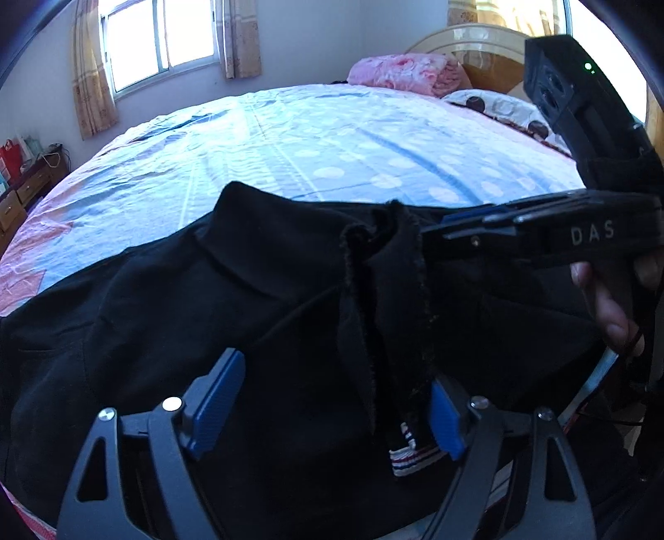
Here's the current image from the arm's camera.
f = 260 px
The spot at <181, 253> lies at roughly 148 millimeters from the camera.
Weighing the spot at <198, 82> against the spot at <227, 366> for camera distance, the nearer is the spot at <227, 366>.
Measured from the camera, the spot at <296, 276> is 141 millimeters away.
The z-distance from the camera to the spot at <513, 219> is 81 millimeters.
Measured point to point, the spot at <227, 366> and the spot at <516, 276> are 187 millimeters apart.
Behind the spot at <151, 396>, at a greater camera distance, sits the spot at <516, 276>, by 45 millimeters.
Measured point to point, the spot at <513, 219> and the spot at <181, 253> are 185 millimeters apart.
